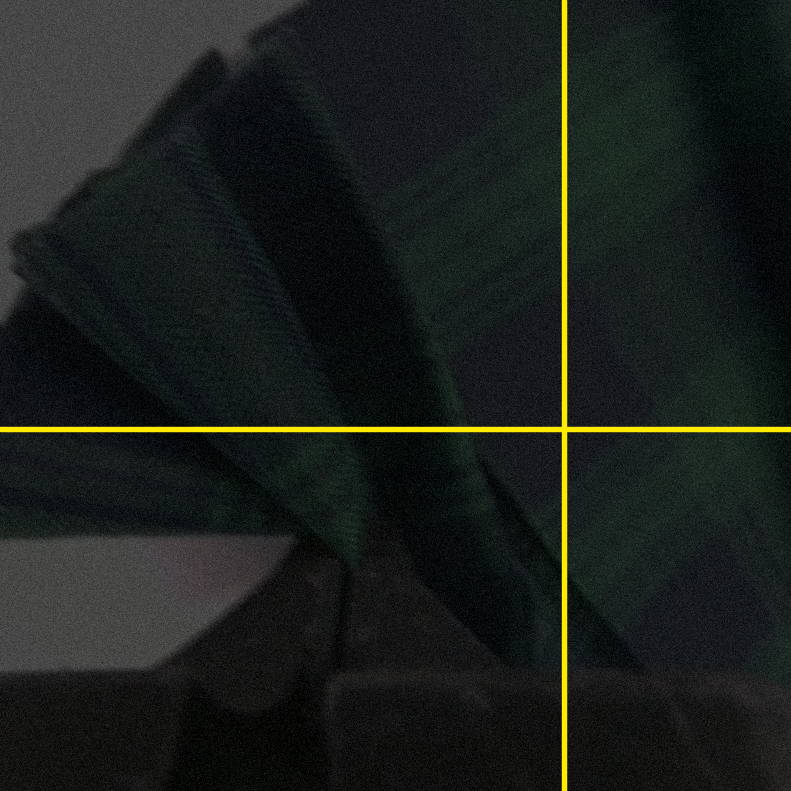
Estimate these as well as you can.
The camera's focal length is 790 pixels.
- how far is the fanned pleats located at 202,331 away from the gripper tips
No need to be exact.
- 5 cm
